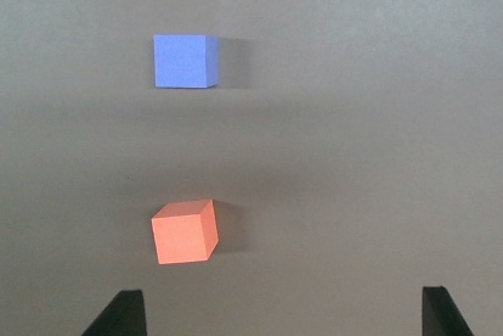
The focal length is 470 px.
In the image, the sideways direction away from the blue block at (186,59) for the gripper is right.
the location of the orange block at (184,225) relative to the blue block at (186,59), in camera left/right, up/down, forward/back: 1 centimetre left, 20 centimetres down and 4 centimetres forward
